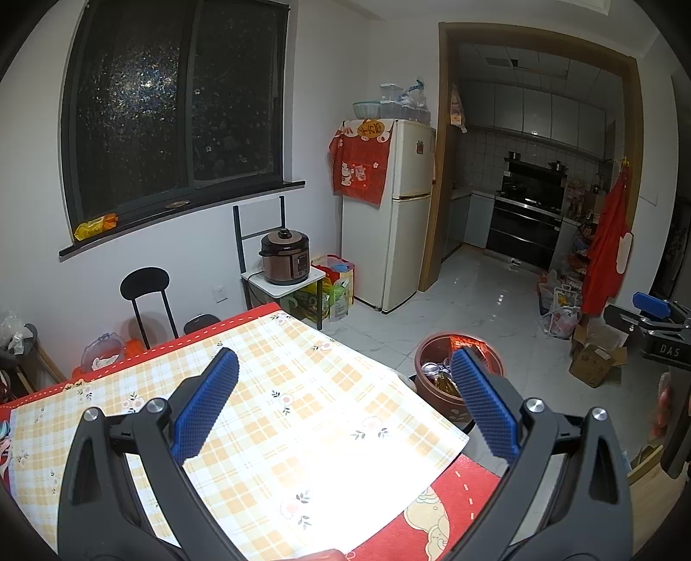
Depth reading at the surface at 496,213? Don't use digits.
Two hundred eighty-four centimetres
Could you estimate how far the surface at 474,126 is from the camera? Don't use digits.
Two hundred eighty-two centimetres
Give the depth of the surface at 220,460 relative to the camera. Don't use digits.
Thirty-five centimetres
Tell me: the surface at 521,173 or the surface at 375,80, which is nearer the camera?
The surface at 375,80
Compute the depth of the surface at 359,245 in camera coordinates. Don't use digits.
One hundred ninety-two centimetres
how far away is the surface at 430,175 from the camera in this shot
Don't use digits.
One hundred seventy-seven centimetres
Could you tell me how far apart the surface at 474,126 and the surface at 496,213 really are? Don't use digits.
One hundred twenty-two centimetres
